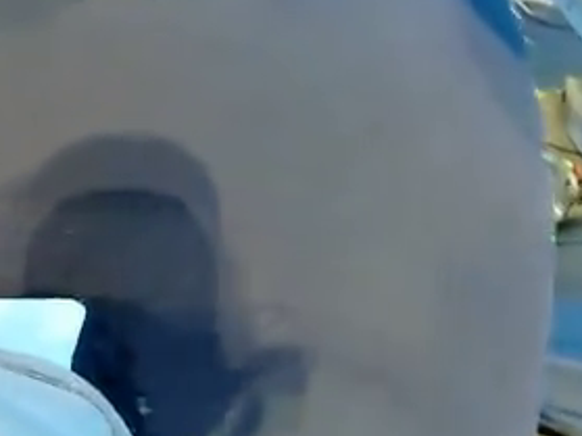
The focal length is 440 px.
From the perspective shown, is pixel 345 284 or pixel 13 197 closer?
pixel 13 197

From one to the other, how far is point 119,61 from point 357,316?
0.459 feet

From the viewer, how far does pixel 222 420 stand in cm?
15.4

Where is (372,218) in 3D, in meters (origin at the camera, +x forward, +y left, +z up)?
(0.189, -0.035, 0.001)

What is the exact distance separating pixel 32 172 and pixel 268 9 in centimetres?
12.4

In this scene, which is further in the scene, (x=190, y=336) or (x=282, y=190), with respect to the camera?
(x=282, y=190)

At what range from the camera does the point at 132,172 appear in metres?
0.153

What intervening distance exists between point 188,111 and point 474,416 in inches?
7.98

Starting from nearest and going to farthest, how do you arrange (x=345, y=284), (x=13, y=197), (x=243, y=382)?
(x=13, y=197), (x=243, y=382), (x=345, y=284)

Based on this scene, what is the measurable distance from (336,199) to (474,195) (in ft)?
0.280

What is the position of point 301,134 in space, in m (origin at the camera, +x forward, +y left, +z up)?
(0.181, -0.005, 0.034)

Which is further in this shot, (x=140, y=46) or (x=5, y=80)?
(x=140, y=46)

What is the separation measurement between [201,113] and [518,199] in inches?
7.18

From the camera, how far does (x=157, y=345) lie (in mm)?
148

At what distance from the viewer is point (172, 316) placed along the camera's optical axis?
0.151 meters

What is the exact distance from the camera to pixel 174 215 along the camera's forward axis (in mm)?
157

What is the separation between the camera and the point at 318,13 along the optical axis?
19.6cm

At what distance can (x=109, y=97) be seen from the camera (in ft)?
0.503

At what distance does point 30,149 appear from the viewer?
139 mm

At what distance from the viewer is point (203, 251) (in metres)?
0.159

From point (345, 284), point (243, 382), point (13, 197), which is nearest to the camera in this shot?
point (13, 197)

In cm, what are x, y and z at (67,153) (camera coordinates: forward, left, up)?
(14.4, 7.9, 2.5)

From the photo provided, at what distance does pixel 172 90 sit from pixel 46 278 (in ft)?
0.282
